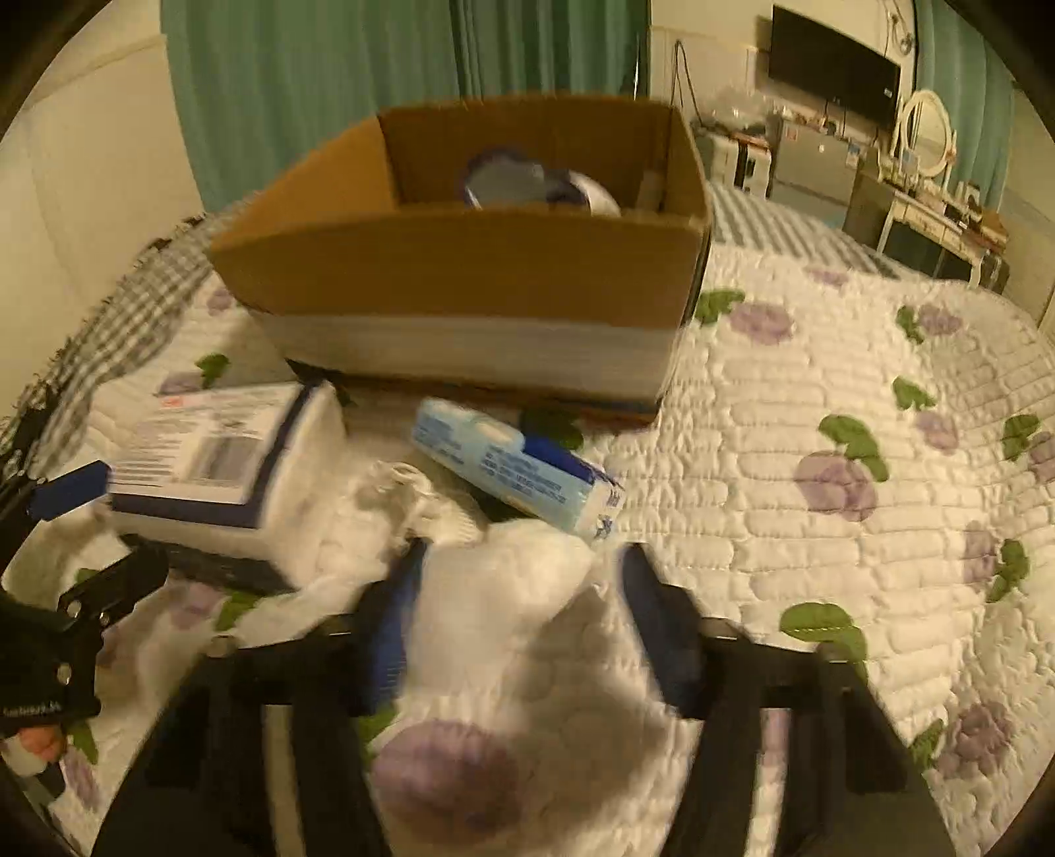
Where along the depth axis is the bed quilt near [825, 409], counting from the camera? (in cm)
17
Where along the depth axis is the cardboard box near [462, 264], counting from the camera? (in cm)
12
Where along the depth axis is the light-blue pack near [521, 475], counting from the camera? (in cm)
13
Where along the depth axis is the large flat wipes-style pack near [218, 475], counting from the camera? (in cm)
11
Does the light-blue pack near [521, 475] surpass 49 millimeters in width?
Nope
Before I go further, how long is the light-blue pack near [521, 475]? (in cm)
8
